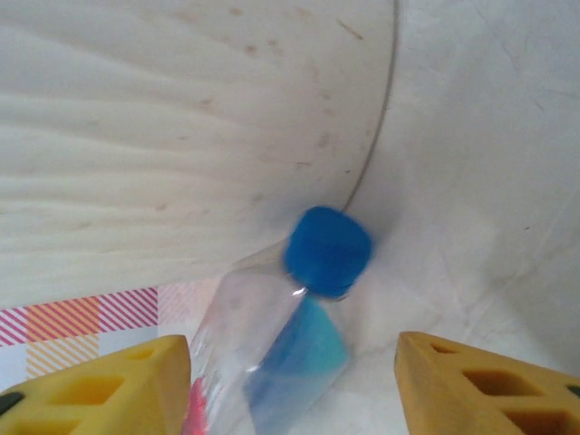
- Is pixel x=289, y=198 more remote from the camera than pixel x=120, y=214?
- Yes
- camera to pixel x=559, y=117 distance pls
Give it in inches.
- 3.6 inches
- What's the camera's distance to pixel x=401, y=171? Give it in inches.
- 5.3 inches
